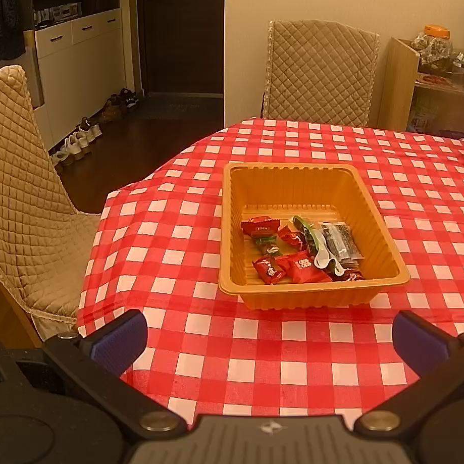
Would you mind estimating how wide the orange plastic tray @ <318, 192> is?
I'd put it at 21.2 cm.
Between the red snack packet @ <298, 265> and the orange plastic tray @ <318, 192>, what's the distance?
It's about 18.0 cm.
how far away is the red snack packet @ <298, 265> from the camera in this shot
I'd estimate 46.9 cm.
